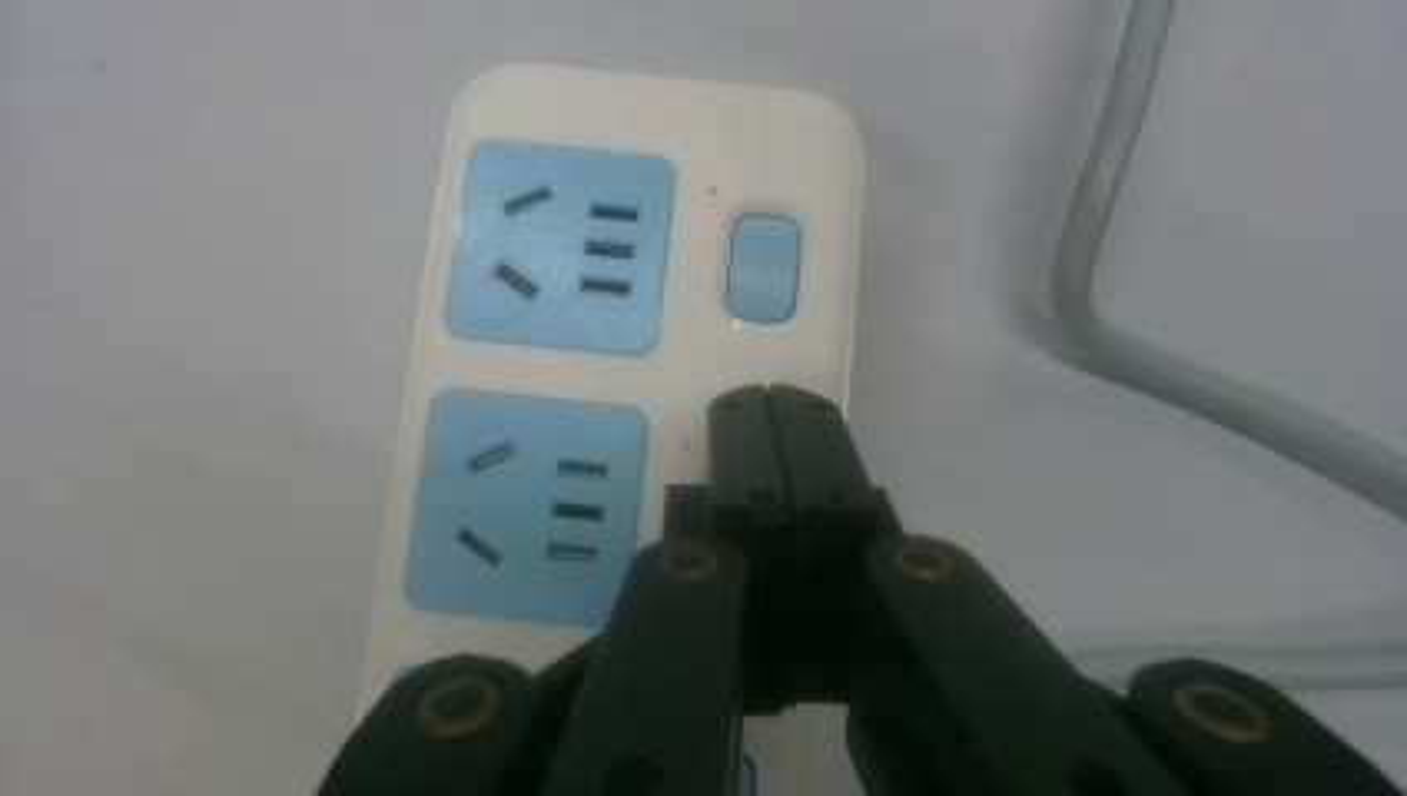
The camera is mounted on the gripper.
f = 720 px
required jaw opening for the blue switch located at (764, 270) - 11 mm.
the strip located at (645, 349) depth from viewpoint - 115 mm.
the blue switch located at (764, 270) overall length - 18 mm.
